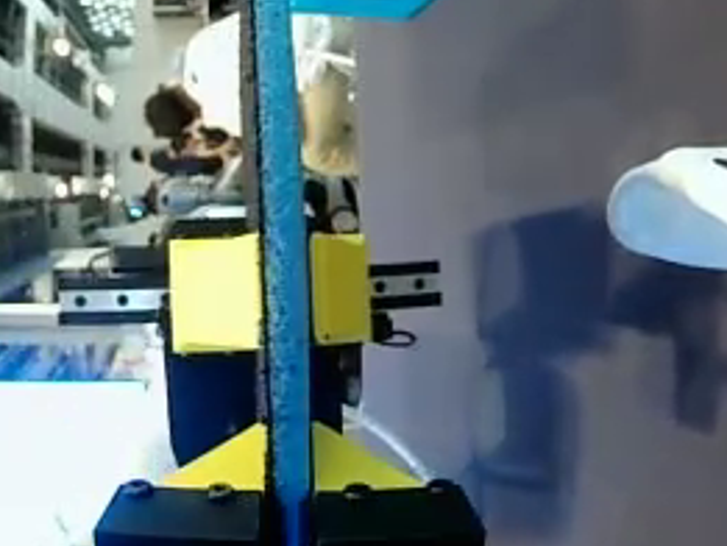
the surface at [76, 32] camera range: 678.5 cm
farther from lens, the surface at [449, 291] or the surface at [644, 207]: the surface at [449, 291]
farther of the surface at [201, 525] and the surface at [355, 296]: the surface at [355, 296]
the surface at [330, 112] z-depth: 214.5 cm
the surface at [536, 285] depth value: 43.7 cm
